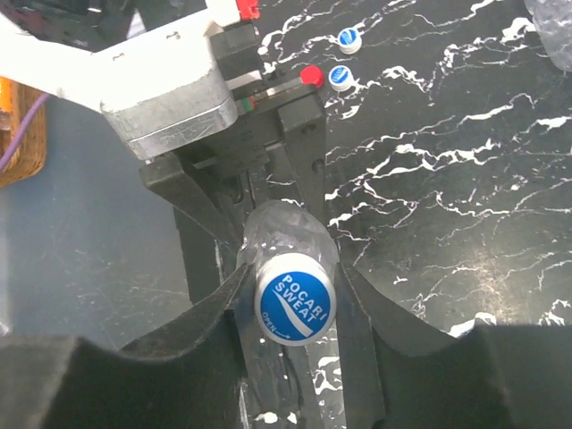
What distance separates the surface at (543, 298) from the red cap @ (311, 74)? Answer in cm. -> Around 39 cm.
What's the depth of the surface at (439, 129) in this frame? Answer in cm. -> Around 46 cm.
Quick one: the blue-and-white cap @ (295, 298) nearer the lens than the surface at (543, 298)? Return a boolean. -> True
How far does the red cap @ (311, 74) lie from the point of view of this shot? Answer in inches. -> Around 21 in.
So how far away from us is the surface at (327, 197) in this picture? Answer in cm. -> Around 50 cm.
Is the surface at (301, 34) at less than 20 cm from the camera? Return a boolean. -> False
